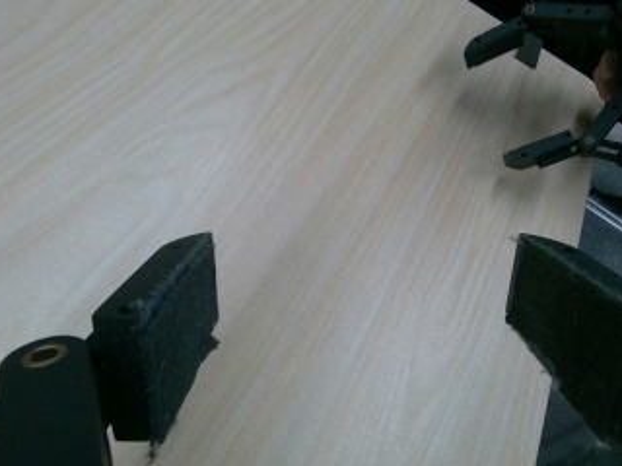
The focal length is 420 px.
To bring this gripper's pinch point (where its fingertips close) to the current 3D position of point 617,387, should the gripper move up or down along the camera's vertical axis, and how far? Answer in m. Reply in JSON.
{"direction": "down", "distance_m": 0.018}

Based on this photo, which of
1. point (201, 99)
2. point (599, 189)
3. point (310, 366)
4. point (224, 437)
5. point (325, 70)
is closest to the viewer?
point (224, 437)

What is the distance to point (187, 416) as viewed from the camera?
177 millimetres

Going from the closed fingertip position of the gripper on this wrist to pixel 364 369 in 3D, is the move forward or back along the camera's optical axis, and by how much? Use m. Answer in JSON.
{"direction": "forward", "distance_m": 0.092}

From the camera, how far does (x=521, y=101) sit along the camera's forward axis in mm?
347

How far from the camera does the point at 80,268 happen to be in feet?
0.63

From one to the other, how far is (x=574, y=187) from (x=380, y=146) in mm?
162

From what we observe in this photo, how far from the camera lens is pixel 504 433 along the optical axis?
0.688 ft

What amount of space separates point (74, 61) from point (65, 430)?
0.25 meters

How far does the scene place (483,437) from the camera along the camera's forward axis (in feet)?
0.68

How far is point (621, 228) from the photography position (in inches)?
57.59

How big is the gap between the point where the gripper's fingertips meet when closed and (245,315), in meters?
0.10

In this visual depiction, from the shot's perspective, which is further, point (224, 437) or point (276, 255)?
point (276, 255)

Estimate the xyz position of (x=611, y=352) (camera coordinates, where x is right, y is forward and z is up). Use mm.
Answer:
(50, 68, -20)

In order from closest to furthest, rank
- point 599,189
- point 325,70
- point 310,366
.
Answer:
point 310,366 → point 325,70 → point 599,189

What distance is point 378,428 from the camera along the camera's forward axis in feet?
0.64

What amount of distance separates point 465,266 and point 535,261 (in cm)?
17.0

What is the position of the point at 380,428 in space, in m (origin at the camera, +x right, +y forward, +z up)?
(0.032, 0.195, -0.091)

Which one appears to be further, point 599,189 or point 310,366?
point 599,189

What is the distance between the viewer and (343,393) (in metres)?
0.20

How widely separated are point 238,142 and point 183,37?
0.09 meters

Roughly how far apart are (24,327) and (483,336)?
0.727ft

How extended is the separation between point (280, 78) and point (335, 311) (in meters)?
0.16

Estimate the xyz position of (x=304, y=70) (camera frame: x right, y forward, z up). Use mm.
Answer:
(-4, 293, 113)

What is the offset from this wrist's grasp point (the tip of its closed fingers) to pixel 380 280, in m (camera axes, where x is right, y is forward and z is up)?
(0.024, 0.118, -0.019)

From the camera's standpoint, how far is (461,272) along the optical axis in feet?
0.82
